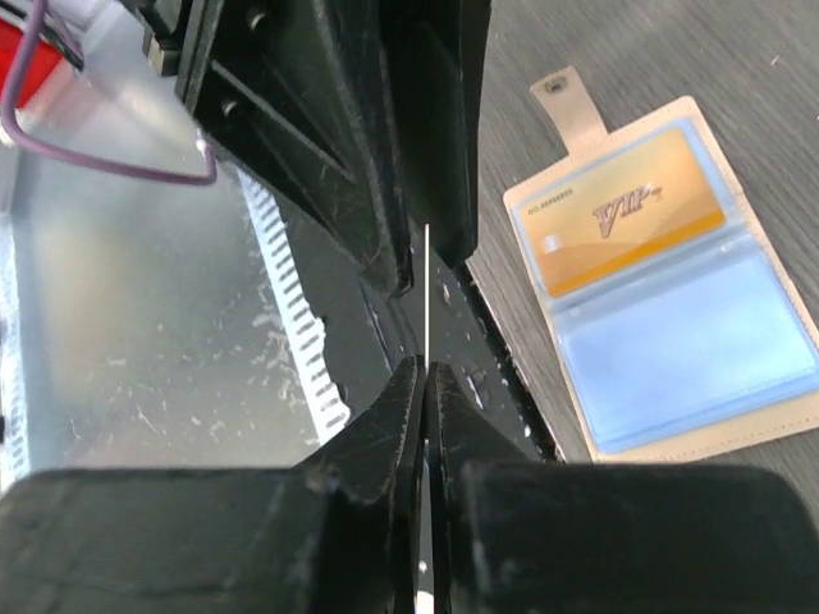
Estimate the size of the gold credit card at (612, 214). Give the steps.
True size ≈ 8.6 cm
Edges: (533, 252), (703, 172)
Size in the image = √((703 − 533)² + (252 − 172)²) = 188 px
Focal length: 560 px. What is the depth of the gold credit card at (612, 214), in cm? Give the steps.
Distance from the camera = focal length × true size / size in the image = 560 × 8.6 / 188 = 25.6 cm
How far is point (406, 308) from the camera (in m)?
0.327
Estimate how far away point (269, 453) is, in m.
0.360
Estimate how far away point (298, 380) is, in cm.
35.8
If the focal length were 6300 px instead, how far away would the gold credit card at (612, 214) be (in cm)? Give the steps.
Distance from the camera = focal length × true size / size in the image = 6300 × 8.6 / 188 = 288.2 cm
